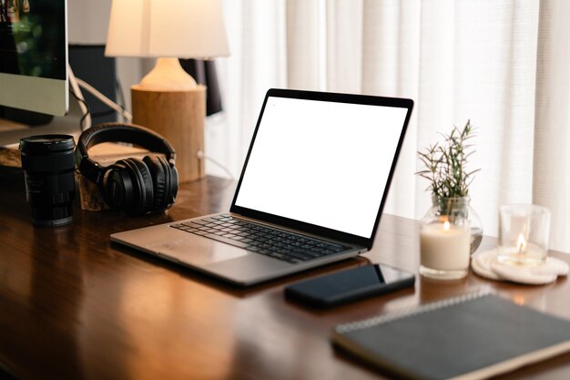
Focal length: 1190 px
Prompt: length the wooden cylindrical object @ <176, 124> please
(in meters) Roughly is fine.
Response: 0.2

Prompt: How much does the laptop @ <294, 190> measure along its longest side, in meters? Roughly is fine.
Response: 0.3

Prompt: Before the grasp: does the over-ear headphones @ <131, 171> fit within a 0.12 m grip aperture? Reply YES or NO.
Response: NO.

